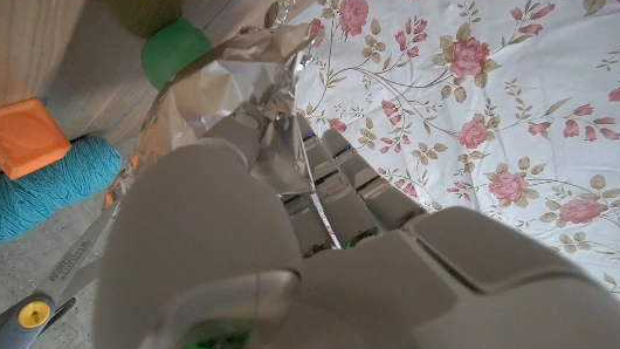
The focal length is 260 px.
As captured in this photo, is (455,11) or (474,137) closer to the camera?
(455,11)

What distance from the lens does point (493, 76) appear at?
47.4 centimetres

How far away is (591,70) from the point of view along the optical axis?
1.397 ft

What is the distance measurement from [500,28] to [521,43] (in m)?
0.037

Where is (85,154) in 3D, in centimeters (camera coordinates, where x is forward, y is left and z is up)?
(47.9, 45.0, 3.8)

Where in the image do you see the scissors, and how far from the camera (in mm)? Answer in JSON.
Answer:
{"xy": [38, 313], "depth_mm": 166}

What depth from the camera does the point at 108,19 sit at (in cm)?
20.1

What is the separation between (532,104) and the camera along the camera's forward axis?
0.471 m

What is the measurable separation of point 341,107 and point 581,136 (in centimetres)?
40.3

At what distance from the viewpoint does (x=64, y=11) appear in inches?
6.52

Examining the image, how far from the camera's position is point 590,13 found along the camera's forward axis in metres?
0.401

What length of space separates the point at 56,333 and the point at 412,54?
110.2 cm

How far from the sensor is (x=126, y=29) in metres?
0.232

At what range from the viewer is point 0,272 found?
0.584m

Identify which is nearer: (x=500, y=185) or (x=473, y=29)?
(x=473, y=29)

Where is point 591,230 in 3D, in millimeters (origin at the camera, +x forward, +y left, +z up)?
(519, -497, -93)

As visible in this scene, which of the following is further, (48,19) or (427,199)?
(427,199)

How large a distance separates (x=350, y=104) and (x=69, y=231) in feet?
2.878

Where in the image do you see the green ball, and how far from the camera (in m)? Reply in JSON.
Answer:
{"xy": [174, 49], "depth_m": 0.238}

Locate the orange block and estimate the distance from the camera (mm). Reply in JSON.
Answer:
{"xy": [19, 135], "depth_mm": 235}
